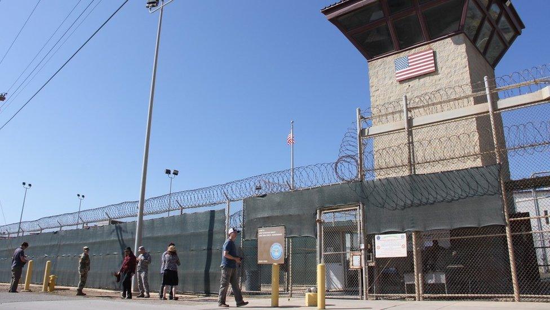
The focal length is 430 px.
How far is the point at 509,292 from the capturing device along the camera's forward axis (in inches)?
407

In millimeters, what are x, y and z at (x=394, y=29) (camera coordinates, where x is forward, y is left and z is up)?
(14172, -3944, 4140)

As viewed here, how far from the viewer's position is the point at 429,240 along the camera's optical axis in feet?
30.8

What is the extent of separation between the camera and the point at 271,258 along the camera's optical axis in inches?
426

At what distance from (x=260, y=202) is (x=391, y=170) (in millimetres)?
3853

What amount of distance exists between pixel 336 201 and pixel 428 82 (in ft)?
19.2

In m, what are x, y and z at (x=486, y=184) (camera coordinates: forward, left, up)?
(8.53, -4.22, -0.59)

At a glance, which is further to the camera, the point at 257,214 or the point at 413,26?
the point at 413,26

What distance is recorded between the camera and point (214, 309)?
26.2 feet

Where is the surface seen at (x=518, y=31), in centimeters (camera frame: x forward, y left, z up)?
(1588, -902, 458)

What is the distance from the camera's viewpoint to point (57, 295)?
39.5 ft

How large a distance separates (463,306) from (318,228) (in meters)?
3.62

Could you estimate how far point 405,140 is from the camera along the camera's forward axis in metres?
13.0

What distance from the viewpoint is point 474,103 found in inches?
492

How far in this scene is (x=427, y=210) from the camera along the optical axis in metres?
9.11

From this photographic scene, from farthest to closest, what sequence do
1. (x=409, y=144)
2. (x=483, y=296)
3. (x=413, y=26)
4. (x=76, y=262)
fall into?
(x=76, y=262)
(x=413, y=26)
(x=409, y=144)
(x=483, y=296)

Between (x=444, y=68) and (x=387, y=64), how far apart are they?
1.97 m

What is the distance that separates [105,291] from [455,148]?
12.3 m

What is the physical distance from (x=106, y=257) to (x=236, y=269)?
28.2 ft

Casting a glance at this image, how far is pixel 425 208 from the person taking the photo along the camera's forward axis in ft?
30.0

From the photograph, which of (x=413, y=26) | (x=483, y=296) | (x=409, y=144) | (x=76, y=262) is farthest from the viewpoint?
(x=76, y=262)

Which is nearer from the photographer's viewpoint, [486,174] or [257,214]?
[486,174]
